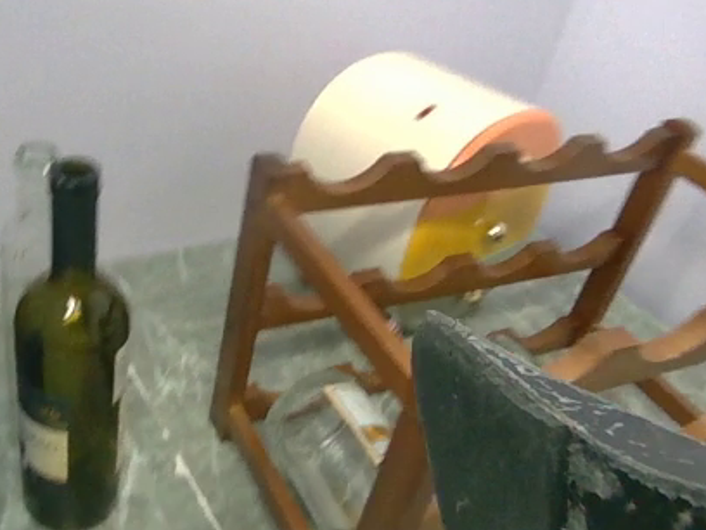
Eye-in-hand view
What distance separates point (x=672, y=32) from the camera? Approx. 0.91 m.
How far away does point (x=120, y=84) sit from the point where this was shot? Approx. 0.70 m.
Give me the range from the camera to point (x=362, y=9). Approx. 0.82 m.
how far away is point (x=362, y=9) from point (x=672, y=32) Approx. 0.36 m.
